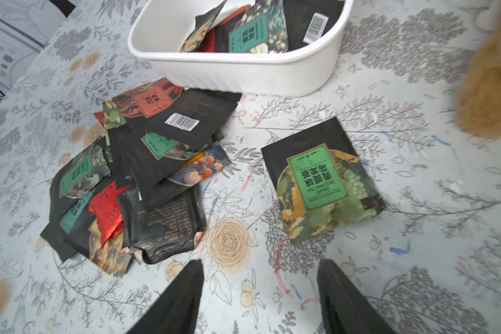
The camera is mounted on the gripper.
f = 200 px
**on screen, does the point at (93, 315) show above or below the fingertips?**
Below

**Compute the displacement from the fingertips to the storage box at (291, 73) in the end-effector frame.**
Right: 26 mm; up: 70 mm; forward: 123 mm

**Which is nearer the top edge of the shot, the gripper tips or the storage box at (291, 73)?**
The storage box at (291, 73)

